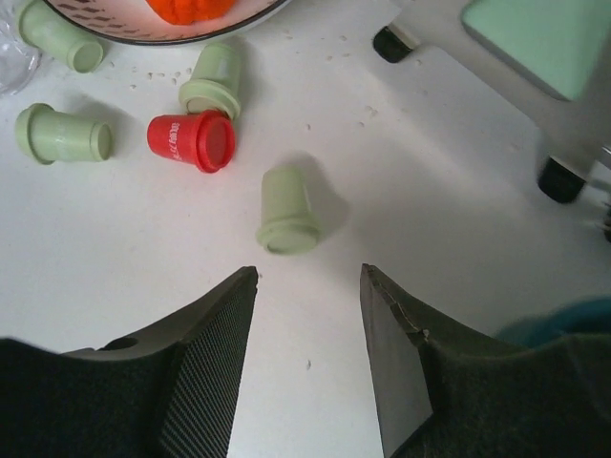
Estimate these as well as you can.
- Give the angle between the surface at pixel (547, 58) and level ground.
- approximately 71°
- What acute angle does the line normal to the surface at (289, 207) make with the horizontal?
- approximately 70°
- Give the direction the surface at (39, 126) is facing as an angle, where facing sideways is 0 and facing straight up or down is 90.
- approximately 63°
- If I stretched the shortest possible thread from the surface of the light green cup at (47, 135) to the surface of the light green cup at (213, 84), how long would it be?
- approximately 2 in
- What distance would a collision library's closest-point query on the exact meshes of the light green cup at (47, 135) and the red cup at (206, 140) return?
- approximately 1 in
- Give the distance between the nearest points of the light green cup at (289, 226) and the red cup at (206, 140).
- approximately 1 in
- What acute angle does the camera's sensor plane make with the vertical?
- approximately 79°
